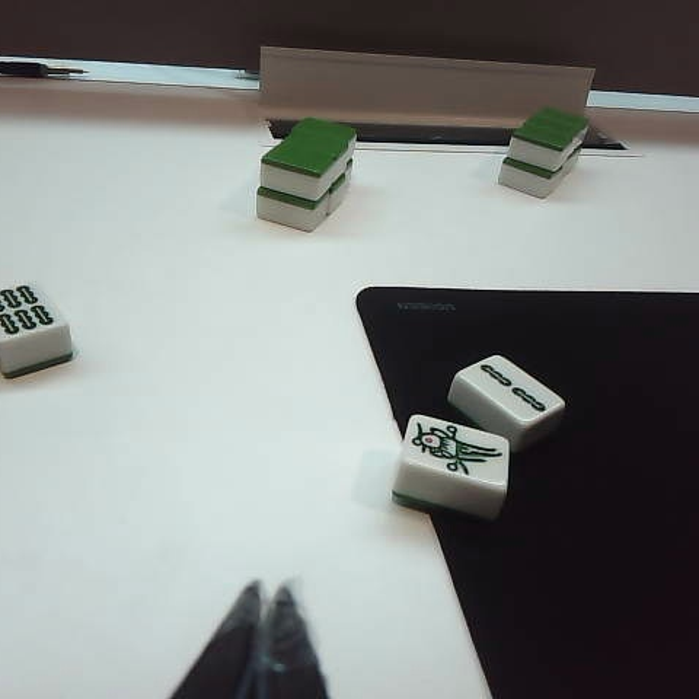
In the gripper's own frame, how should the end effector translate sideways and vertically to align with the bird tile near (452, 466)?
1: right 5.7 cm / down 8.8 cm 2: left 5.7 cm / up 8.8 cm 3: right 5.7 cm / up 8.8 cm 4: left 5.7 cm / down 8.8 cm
1
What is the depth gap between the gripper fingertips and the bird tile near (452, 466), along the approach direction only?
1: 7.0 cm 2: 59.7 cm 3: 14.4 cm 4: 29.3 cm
3
